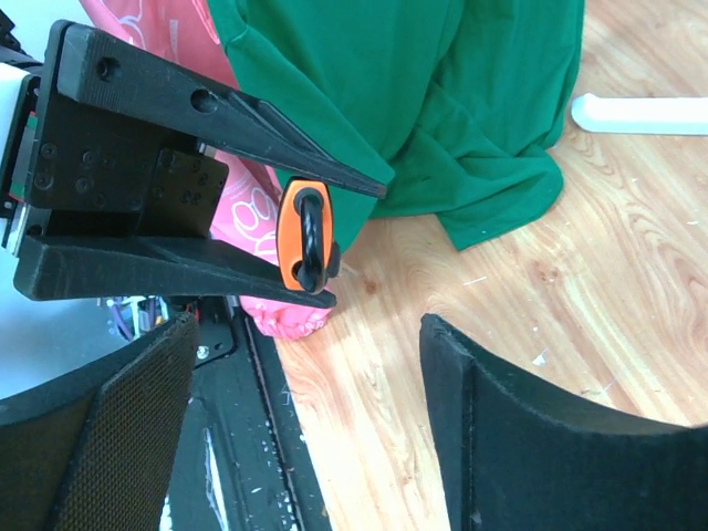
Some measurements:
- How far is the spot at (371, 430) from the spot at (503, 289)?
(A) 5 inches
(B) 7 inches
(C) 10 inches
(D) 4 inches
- (B)
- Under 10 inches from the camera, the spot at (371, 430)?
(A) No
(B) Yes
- (A)
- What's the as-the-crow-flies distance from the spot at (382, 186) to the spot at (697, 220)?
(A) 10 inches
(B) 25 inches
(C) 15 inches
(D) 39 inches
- (C)
